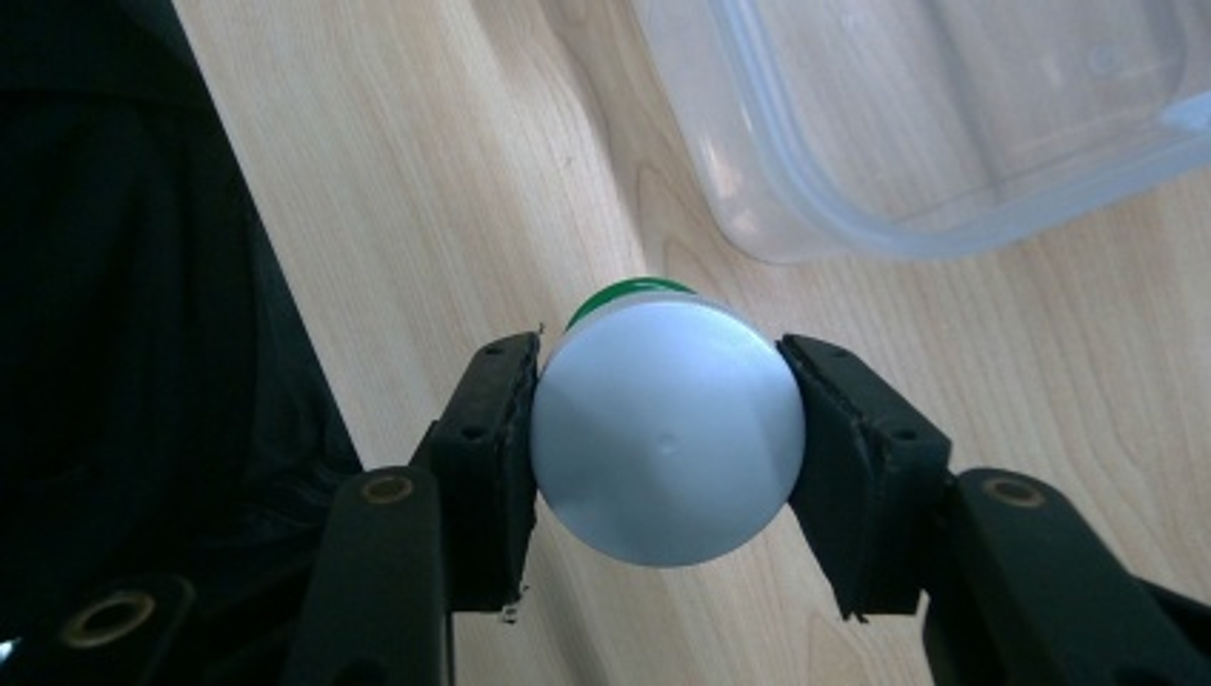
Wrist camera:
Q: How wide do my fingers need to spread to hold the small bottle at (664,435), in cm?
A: A grasp on the small bottle at (664,435) requires a jaw opening of about 3.9 cm.
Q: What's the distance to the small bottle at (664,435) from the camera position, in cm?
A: The small bottle at (664,435) sits 8.6 cm from the camera.
